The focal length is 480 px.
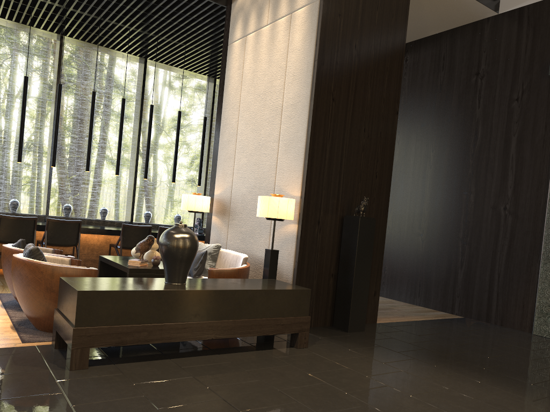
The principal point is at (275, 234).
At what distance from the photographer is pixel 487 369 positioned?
402 cm

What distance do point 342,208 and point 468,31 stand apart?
3751 millimetres

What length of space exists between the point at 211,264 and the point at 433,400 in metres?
3.15

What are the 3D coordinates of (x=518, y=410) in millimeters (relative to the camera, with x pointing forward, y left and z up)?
(3102, -1586, -1153)

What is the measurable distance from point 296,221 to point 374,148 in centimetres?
128

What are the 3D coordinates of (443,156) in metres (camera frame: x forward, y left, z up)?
(7.05, -2.50, 1.15)

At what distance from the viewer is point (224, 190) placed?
20.5 feet

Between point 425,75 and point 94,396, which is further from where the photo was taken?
point 425,75

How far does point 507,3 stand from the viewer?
20.9 feet

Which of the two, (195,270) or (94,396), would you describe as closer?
(94,396)

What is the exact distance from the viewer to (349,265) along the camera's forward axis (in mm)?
4959

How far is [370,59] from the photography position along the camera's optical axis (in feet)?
17.0

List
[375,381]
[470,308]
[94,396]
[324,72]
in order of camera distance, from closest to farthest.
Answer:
[94,396], [375,381], [324,72], [470,308]

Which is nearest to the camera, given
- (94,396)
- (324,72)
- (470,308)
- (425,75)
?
(94,396)

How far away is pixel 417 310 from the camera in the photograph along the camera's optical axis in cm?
679

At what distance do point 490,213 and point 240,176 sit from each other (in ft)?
11.1

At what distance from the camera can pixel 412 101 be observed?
7.59 metres

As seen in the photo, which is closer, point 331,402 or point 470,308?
point 331,402

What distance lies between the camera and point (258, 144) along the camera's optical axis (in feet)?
18.5

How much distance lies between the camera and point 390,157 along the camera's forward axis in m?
5.49

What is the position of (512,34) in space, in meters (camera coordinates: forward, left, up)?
(6.29, -3.15, 2.65)

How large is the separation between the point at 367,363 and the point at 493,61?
4.86 meters

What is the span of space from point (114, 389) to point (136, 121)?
7388 mm
